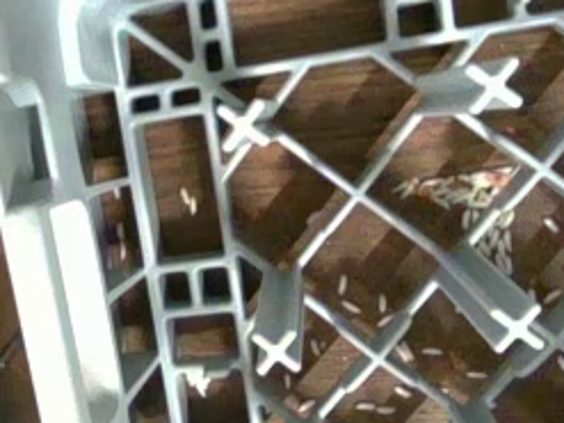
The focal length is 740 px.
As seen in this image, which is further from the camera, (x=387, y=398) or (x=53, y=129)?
(x=387, y=398)

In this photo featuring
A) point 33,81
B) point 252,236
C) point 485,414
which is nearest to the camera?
point 33,81

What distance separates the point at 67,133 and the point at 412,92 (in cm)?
11.8

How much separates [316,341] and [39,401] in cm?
12.1

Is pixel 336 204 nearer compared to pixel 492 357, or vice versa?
pixel 336 204

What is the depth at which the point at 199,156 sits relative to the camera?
26.0 cm

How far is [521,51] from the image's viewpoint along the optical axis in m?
0.254

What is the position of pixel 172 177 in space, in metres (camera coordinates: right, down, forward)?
(-0.039, -0.012, 0.262)

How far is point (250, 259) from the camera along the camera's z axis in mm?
250

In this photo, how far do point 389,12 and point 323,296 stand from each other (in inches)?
3.79

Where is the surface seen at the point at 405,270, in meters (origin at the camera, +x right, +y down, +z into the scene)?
(0.041, 0.021, 0.265)

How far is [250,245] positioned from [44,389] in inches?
4.18

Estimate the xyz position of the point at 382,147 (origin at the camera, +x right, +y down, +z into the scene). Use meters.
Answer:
(0.032, -0.021, 0.256)

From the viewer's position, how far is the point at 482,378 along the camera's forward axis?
26.9 centimetres

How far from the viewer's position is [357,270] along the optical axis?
26.6 cm

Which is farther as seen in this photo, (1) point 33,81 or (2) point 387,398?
(2) point 387,398

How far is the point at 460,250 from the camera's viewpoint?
0.235 metres

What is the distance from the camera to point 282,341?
17.5cm

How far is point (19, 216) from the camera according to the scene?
0.166 meters

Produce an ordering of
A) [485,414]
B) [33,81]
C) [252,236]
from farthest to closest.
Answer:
1. [252,236]
2. [485,414]
3. [33,81]

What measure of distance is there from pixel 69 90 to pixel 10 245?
0.058 metres

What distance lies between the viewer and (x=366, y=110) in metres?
0.258

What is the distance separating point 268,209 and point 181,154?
3.6 centimetres
